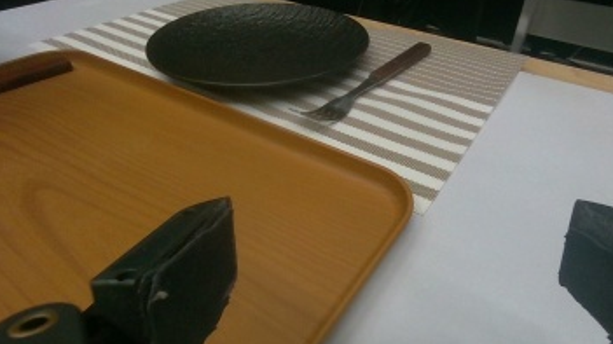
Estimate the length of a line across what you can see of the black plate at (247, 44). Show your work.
True size ~ 20.5 cm
Edge pixels: (147, 45), (367, 45)
Size in pixels = 367 - 147 = 220 px
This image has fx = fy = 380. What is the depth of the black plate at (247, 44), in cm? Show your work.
Distance = focal length * true size / size in pixels = 380 * 20.5 / 220 = 35.4 cm
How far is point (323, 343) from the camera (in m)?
0.173
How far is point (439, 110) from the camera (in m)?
0.320
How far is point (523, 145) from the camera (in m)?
0.289
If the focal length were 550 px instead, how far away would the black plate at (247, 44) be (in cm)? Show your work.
Distance = focal length * true size / size in pixels = 550 * 20.5 / 220 = 51.2 cm
